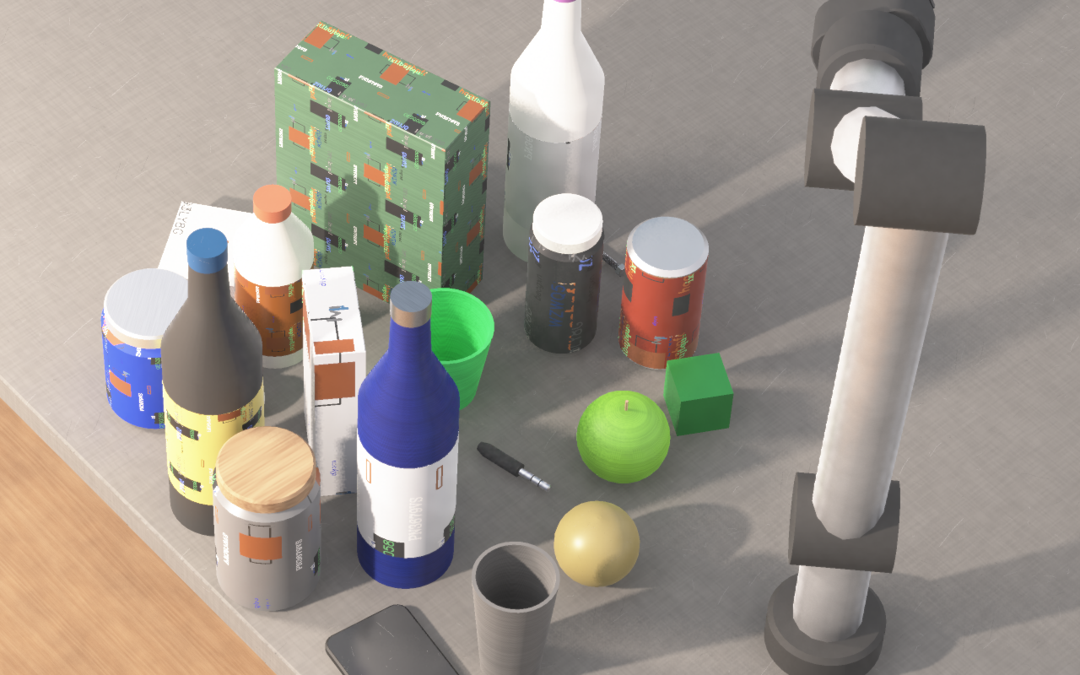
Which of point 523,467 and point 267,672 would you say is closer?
point 523,467

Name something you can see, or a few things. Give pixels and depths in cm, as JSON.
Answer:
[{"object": "box", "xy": [382, 164], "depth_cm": 274.9}, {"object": "cup", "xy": [513, 607], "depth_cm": 262.1}]

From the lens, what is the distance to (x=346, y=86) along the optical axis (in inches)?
107.66

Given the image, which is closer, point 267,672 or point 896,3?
point 896,3

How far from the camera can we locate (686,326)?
9.189 feet

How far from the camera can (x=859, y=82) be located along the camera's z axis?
2.439 m

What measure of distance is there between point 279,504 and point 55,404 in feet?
1.007

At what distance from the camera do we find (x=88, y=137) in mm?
2980

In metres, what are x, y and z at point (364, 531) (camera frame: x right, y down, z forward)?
(-0.135, 0.149, 2.653)

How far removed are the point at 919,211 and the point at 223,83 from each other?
40.49 inches

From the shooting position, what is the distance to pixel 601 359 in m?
2.842

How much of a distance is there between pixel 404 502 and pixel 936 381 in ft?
1.642

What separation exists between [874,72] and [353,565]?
1.914 feet

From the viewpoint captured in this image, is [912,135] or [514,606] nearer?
[912,135]

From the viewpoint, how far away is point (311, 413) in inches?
106.11

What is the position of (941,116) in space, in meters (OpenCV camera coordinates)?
(0.354, -0.194, 3.042)

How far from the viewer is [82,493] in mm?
3645

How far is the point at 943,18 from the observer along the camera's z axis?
312.4 cm
